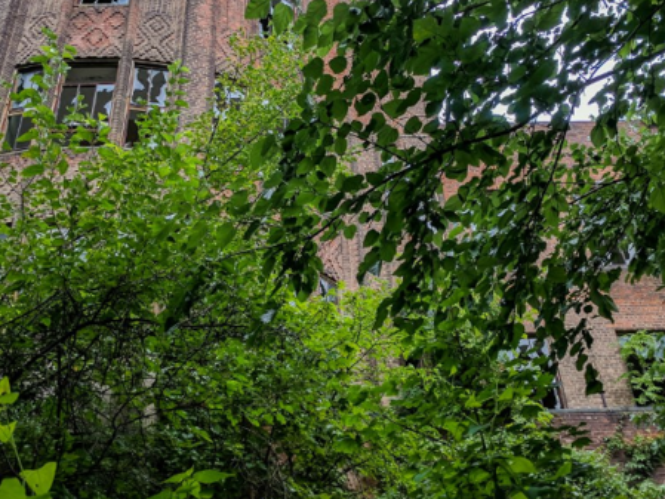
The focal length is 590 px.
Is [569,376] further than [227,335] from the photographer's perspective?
Yes

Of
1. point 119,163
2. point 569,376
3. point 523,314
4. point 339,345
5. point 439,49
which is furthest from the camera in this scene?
point 569,376

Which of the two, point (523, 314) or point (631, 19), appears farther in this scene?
point (523, 314)

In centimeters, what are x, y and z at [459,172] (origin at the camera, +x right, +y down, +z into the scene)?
(62, -38, 289)

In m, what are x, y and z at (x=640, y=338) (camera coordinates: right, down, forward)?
(6.25, 1.78, 12.35)

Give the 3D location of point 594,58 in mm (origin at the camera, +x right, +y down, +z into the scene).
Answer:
(1143, -836, 2558)

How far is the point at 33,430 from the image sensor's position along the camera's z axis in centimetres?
569

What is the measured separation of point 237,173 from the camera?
21.6 ft

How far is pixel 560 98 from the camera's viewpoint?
8.00 ft

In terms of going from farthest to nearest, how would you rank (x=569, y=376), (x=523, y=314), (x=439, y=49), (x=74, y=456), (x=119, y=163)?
(x=569, y=376) > (x=119, y=163) > (x=74, y=456) > (x=523, y=314) > (x=439, y=49)

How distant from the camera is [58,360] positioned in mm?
4923

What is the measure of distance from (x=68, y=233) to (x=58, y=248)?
0.72 ft

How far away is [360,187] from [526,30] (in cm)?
100

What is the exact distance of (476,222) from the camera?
12.9ft

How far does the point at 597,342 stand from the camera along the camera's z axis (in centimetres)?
1631

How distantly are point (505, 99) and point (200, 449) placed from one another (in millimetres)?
6444

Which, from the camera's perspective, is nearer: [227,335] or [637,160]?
[637,160]

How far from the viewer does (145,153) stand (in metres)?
6.04

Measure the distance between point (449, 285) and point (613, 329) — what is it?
48.2 ft

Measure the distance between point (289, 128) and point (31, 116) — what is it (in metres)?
3.47

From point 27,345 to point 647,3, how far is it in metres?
5.23

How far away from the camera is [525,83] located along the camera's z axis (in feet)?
7.89

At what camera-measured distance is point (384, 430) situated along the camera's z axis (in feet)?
16.0
